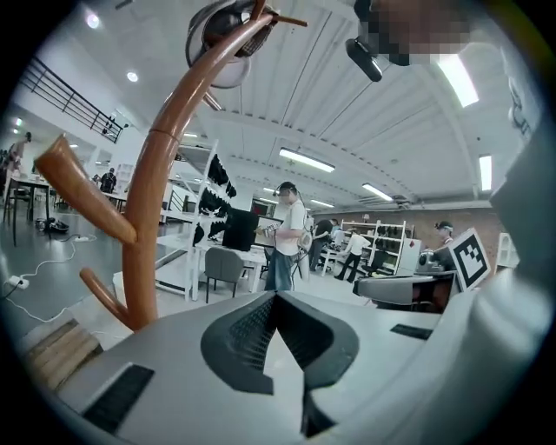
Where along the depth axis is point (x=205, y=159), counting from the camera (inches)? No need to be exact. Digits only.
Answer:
66
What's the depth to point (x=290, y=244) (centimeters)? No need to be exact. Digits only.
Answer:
147
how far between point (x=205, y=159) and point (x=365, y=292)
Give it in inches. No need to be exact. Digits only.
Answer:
85
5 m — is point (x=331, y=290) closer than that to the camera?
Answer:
yes
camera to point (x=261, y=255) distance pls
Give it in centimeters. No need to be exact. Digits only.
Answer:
158
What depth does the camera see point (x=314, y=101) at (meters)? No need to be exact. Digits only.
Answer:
1.40
